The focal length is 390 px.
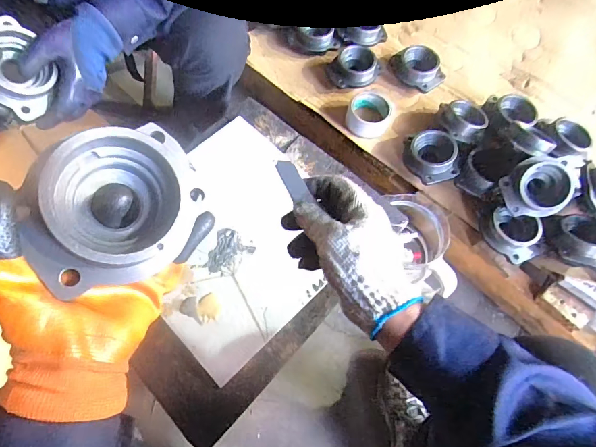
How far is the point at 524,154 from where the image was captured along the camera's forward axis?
78.9 cm

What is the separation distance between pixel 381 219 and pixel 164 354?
0.348 meters

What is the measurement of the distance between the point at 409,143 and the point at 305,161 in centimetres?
32.2

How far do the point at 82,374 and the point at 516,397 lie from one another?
27.2cm

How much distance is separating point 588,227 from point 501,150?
218 millimetres

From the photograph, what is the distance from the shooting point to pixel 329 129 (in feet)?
3.111

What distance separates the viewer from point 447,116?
0.864m

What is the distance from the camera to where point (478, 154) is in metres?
0.827

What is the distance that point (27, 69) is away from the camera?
475mm

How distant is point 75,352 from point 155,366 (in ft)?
1.011

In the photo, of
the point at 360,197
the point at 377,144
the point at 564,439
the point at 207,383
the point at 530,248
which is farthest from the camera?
the point at 377,144

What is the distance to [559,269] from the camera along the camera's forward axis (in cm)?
79.0

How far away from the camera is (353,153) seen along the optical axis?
3.025 ft

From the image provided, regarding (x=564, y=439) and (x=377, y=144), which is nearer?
(x=564, y=439)

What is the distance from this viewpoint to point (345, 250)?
297mm

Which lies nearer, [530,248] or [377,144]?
[530,248]

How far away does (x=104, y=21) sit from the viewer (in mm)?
500

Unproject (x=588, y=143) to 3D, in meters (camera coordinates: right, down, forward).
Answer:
(0.629, -0.175, 0.891)

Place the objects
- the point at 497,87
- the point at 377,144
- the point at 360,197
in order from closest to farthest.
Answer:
the point at 360,197 < the point at 377,144 < the point at 497,87

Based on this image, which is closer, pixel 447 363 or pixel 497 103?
pixel 447 363

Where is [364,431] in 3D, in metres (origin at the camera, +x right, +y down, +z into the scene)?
(0.124, 0.397, 0.749)

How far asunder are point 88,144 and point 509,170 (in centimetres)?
76.7

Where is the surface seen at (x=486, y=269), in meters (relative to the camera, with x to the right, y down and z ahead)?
(0.395, 0.096, 0.847)
